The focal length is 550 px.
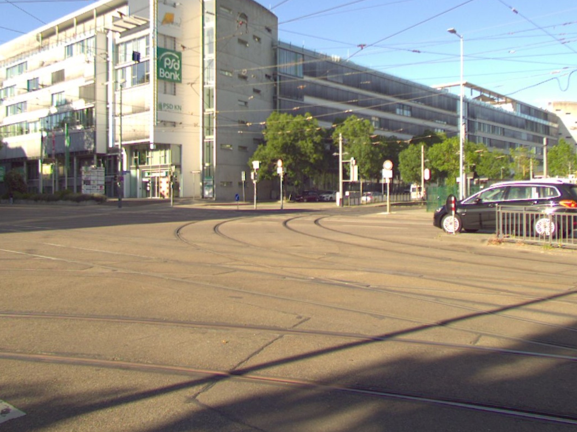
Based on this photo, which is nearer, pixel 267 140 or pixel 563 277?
pixel 563 277

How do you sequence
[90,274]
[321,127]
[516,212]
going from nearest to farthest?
[90,274], [516,212], [321,127]

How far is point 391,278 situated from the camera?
9.87 meters

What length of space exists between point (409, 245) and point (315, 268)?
5.09 m

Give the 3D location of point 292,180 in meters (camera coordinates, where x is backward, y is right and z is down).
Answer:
(-69.35, 0.42, -4.39)

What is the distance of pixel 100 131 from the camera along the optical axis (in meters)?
73.0

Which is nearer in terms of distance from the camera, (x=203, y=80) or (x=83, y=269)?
(x=83, y=269)

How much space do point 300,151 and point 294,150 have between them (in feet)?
2.63

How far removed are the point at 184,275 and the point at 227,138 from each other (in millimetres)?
55342

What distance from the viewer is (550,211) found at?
13.0 metres

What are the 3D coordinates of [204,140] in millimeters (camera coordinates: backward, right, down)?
(-64514, -10067, -8769)

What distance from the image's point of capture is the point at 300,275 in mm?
10277

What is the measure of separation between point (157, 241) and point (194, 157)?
5038 centimetres

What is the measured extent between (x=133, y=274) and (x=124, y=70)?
61707 millimetres

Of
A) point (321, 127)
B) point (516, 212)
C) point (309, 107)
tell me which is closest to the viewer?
point (516, 212)

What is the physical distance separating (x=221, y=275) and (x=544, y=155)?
52024mm

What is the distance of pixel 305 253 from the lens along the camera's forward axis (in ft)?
45.2

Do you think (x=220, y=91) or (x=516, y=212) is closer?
(x=516, y=212)

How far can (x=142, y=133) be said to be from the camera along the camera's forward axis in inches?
2530

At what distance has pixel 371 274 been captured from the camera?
10.5m

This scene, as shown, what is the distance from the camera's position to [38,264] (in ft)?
40.1

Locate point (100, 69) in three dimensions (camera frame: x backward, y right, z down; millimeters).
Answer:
(-72610, -25650, -19393)

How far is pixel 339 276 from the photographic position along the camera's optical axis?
1020 cm
